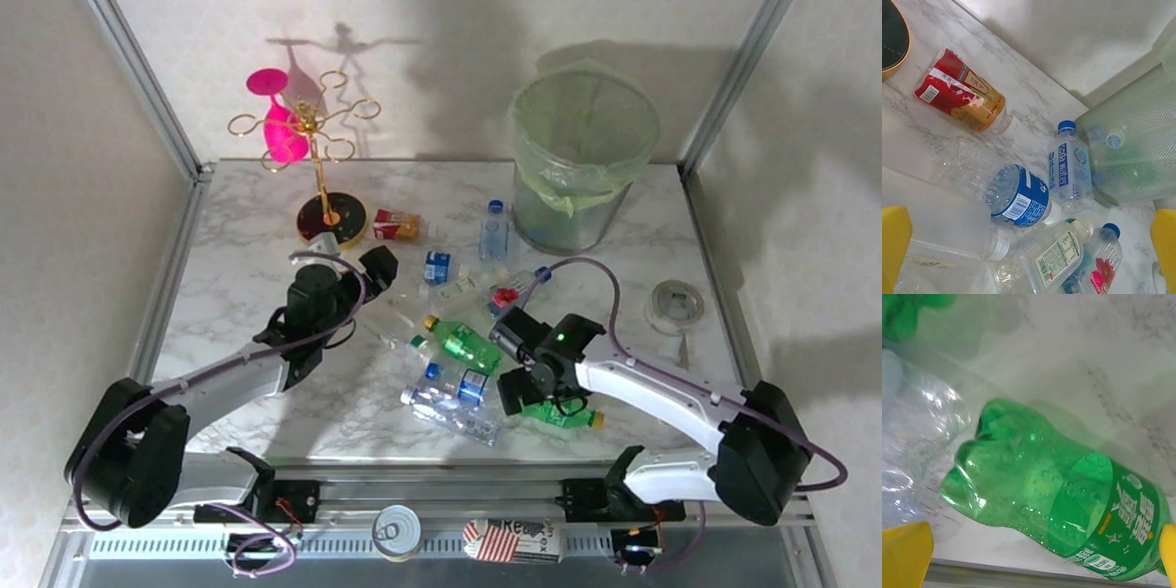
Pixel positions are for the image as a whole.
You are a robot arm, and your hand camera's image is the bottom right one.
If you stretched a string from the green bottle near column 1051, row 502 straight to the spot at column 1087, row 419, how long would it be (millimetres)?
roughly 65 mm
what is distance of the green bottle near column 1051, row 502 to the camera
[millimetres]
roughly 111 mm
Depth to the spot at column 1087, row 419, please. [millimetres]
roughly 152 mm
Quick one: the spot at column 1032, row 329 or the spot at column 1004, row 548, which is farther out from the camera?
the spot at column 1004, row 548
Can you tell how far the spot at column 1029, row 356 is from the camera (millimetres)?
roughly 140 mm
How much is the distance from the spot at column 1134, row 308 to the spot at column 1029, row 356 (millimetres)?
roughly 66 mm
